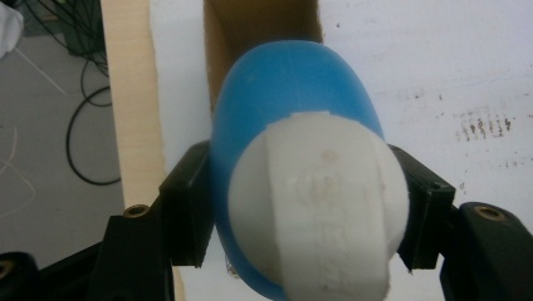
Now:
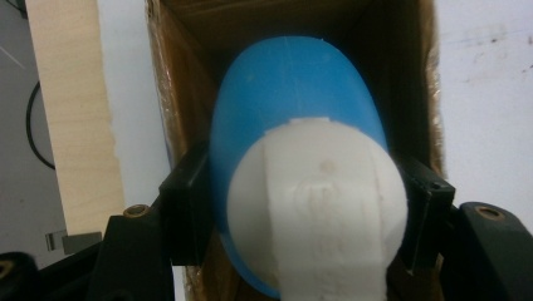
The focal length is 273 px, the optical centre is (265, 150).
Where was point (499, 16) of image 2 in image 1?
[419, 81]
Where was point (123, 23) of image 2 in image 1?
[173, 82]
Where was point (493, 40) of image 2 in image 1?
[416, 97]
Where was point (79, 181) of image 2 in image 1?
[138, 187]
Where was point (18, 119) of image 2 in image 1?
[60, 139]
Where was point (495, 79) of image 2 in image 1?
[419, 122]
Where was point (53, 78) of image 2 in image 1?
[124, 117]
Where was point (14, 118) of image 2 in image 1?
[57, 138]
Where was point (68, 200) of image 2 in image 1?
[130, 200]
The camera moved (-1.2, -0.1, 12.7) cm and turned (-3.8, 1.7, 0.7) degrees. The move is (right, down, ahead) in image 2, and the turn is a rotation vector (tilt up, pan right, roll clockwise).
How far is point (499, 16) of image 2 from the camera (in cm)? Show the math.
Same point in image 1: (419, 81)
Lens distortion: small
Corrected for the turn = (419, 81) rotated by (3.8, -1.7, -0.7) degrees = (410, 61)
Disparity in x = 410 - 499 = -89 px
Pixels from centre = 410 - 265 = 145 px
Depth = (focal length × move right - pixels from centre × move ahead) / disparity = (273 × (-1.2) - 145 × 12.7) / (-89) = (-327.6 - 1841.5) / (-89) = -2169.1 / (-89) = 24.4 cm
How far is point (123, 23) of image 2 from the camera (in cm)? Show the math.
Same point in image 1: (173, 82)
Lens distortion: small
Corrected for the turn = (173, 82) rotated by (3.8, -1.7, -0.7) degrees = (161, 63)
Disparity in y = 63 - 23 = 40 px
Pixels from centre = 63 - 150 = -87 px
Depth = (focal length × move down - pixels from centre × move ahead) / disparity = (273 × (-0.1) - (-87) × 12.7) / 40 = (-27.3 - (-1104.9)) / 40 = 1077.6 / 40 = 26.9 cm
